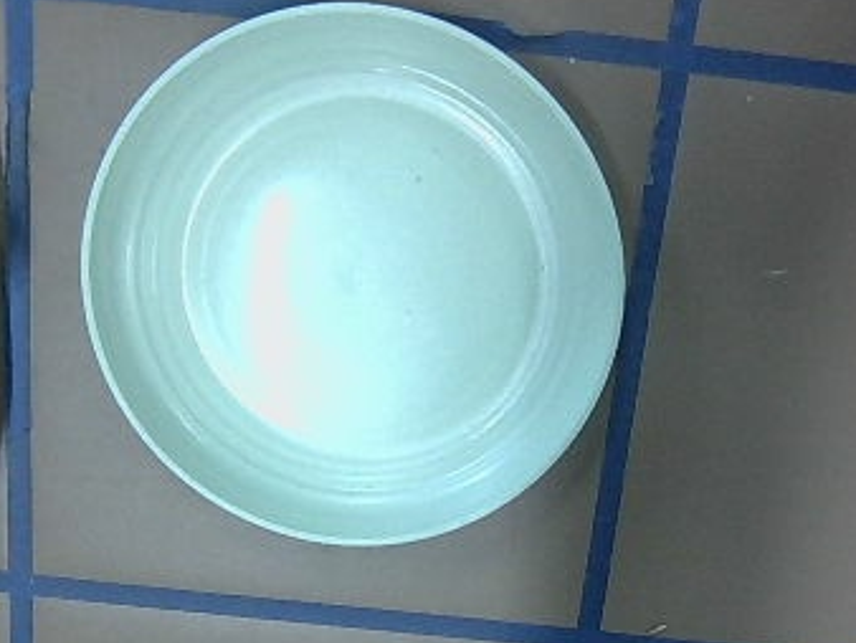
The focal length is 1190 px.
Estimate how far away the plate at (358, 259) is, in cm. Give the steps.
Real size ≈ 19.6 cm
Opposite edges: (352, 3), (352, 543)
Apparent size = 543 - 3 = 540 px
Distance from the camera = focal length * real size / apparent size = 1190 * 19.6 / 540 = 43.2 cm
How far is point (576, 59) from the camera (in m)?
0.429
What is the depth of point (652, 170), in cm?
44.1
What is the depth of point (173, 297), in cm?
44.5
